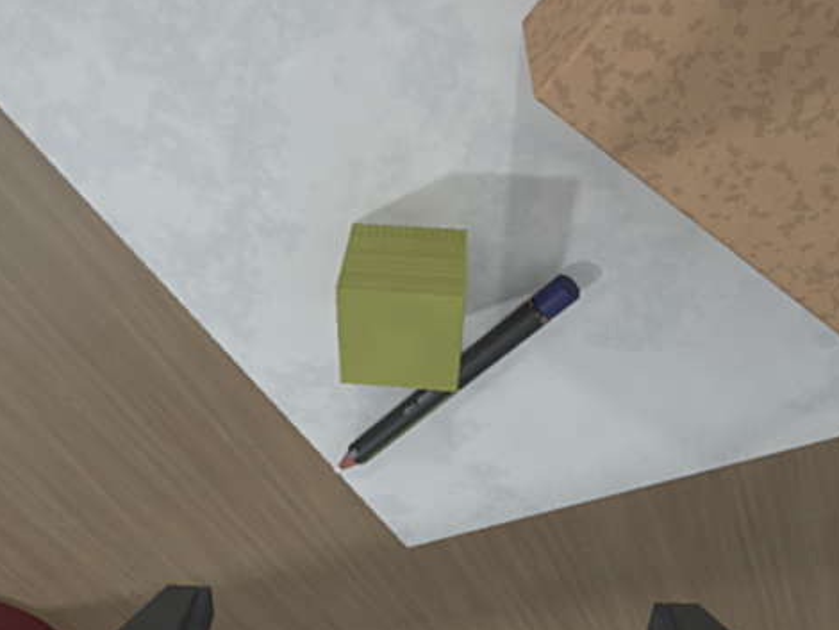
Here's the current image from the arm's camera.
Q: what's the in-plane offset to the box at (779, 127) from the tool tip's line
I need it in metres. Return JSON. Use signs: + is right and up.
A: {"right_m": 0.059, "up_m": 0.060}
Q: sideways offset point (70, 58) vs gripper
I need it in metres. Return JSON. Use signs: + is right.
A: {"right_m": -0.085}
Q: In the image from the wrist camera, what shift lines the gripper up on the block at (402, 306) in metres? Return JSON. Count right and up as positive.
A: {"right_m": -0.005, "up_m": 0.011}
